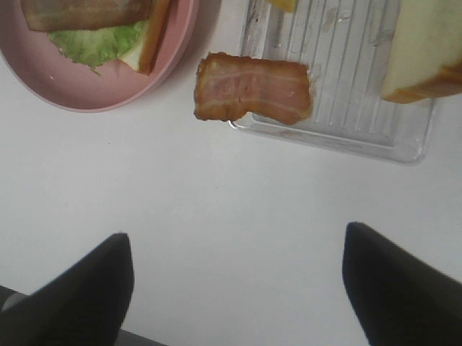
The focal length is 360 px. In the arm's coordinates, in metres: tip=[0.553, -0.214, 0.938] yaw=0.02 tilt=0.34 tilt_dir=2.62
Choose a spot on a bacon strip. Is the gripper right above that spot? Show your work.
Bacon strip: at (234, 86)
Where the gripper would land: (293, 156)
Error right in the image ≈ -0.034 m
Error up in the image ≈ 0.057 m
Image right, in the arm's axes = (cos(yaw), sin(yaw)) = (cos(0.02), sin(0.02)) = (1.000, 0.020)
Image up, in the arm's axes = (-sin(yaw), cos(yaw)) = (-0.020, 1.000)
Move = error right × image right + error up × image up = -0.034 × (1.000, 0.020) + 0.057 × (-0.020, 1.000) = (-0.035, 0.056) m
Target = tip + move = (0.553, -0.214) + (-0.035, 0.056) = (0.518, -0.158) m
Distance to move = √((-0.035)² + 0.056²) = 0.066 m
Lined up (within 0.02 m)? 0.066 ≥ 0.02, so no
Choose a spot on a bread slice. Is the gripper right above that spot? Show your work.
Bread slice: at (424, 70)
Where the gripper would land: (293, 156)
Error right in the image ≈ 0.074 m
Error up in the image ≈ 0.065 m
Image right, in the arm's axes = (cos(yaw), sin(yaw)) = (cos(0.02), sin(0.02)) = (1.000, 0.020)
Image up, in the arm's axes = (-sin(yaw), cos(yaw)) = (-0.020, 1.000)
Move = error right × image right + error up × image up = 0.074 × (1.000, 0.020) + 0.065 × (-0.020, 1.000) = (0.073, 0.066) m
Target = tip + move = (0.553, -0.214) + (0.073, 0.066) = (0.626, -0.148) m
Distance to move = √(0.073² + 0.066²) = 0.098 m
Lined up (within 0.02 m)? 0.098 ≥ 0.02, so no
